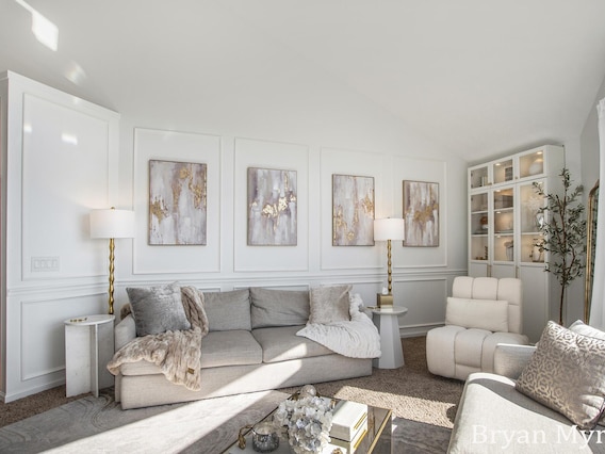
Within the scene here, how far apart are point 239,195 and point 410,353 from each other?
8.43 ft

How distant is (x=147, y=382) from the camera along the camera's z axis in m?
2.93

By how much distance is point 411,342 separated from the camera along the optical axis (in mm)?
4735

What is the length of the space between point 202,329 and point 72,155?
1970mm

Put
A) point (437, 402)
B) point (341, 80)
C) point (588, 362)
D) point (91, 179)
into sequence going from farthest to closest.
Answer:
point (341, 80) > point (91, 179) > point (437, 402) > point (588, 362)

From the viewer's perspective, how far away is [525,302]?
4309 mm

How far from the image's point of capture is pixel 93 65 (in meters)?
3.79

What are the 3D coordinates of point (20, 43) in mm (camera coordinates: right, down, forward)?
(-2427, -1585, 3462)

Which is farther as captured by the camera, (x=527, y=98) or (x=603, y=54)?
(x=527, y=98)

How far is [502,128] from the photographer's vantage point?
4459mm

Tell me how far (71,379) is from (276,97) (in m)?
3.39

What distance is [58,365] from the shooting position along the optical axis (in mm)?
3452

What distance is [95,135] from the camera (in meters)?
3.80

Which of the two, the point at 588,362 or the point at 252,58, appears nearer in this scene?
the point at 588,362

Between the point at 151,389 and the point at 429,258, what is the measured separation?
146 inches

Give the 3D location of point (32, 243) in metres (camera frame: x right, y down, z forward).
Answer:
(-2.22, 0.14, 3.30)

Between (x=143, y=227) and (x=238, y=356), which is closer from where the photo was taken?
(x=238, y=356)

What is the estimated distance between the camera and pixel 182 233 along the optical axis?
4149 millimetres

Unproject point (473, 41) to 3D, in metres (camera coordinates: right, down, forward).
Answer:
(1.51, -1.64, 3.42)

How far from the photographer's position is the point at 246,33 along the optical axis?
4.15 m

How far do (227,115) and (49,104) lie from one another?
1641mm

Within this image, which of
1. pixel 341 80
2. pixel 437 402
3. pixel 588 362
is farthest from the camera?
pixel 341 80

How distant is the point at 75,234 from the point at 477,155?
4.81 m
